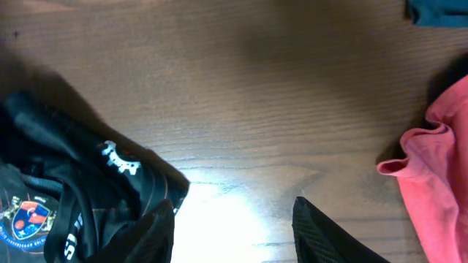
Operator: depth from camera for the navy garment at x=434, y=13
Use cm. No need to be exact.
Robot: 21 centimetres.
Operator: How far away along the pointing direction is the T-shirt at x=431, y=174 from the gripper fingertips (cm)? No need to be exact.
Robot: 10 centimetres.
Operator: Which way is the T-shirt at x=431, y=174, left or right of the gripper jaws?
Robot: Right.
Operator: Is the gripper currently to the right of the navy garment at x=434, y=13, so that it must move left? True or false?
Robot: False.
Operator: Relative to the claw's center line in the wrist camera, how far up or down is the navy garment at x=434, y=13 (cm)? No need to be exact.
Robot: Up: 8 centimetres.
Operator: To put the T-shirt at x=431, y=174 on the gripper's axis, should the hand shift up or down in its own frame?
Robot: Down.
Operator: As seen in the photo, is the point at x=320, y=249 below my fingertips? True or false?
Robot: True.
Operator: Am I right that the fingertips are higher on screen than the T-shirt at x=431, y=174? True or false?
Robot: False.
